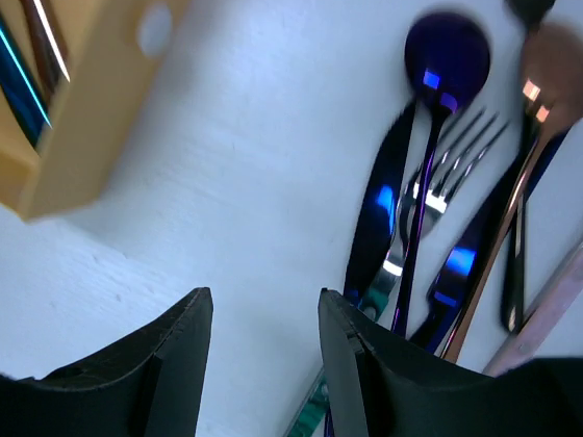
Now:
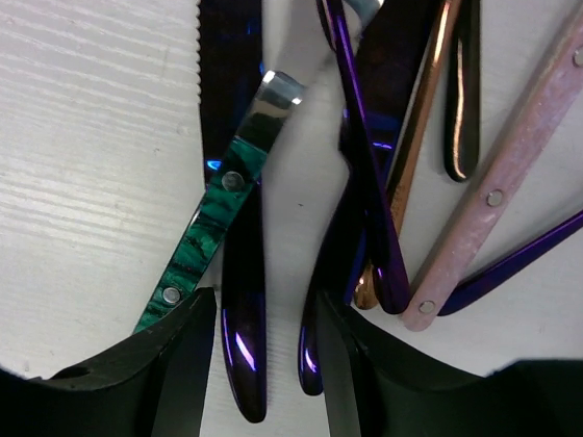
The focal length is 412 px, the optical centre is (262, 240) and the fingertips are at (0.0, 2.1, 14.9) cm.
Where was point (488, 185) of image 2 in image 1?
[521, 340]
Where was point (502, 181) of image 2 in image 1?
[530, 338]
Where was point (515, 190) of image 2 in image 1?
[539, 345]
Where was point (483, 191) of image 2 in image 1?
[517, 343]
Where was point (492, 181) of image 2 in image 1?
[524, 338]
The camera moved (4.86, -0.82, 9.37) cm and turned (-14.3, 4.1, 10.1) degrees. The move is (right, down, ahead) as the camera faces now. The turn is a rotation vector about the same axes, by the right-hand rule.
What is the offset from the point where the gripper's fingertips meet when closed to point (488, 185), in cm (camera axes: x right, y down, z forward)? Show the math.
Same point in image 1: (521, 340)
Lens distortion: small
Corrected for the turn = (521, 340) rotated by (14.3, -4.1, -10.1) degrees = (482, 192)
Parallax in y = 192 - 185 = 7 px, too small to triangulate
Estimated depth ~ 13.3 cm
Right of the camera = (x - centre x) * depth / focal length = (488 - 262) * 13.3 / 412 = 7.3 cm
Down from the camera = (y - centre y) * depth / focal length = (185 - 240) * 13.3 / 412 = -1.8 cm
Offset = (right, down, depth) - fingertips = (7.3, -1.8, 13.3) - (0.0, 2.1, 14.9) = (7.3, -3.9, -1.6) cm
Would closing now pinch that exact spot? no
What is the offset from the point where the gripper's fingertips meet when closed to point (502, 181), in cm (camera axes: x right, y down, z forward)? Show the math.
Same point in image 1: (530, 338)
Lens distortion: small, but the parallax is too slight for a reliable depth
Estimated depth ~ 13.2 cm
Right of the camera = (x - centre x) * depth / focal length = (502 - 262) * 13.2 / 412 = 7.7 cm
Down from the camera = (y - centre y) * depth / focal length = (181 - 240) * 13.2 / 412 = -1.9 cm
Offset = (right, down, depth) - fingertips = (7.7, -1.9, 13.2) - (0.0, 2.1, 14.9) = (7.7, -4.0, -1.7) cm
Would closing now pinch that exact spot? no
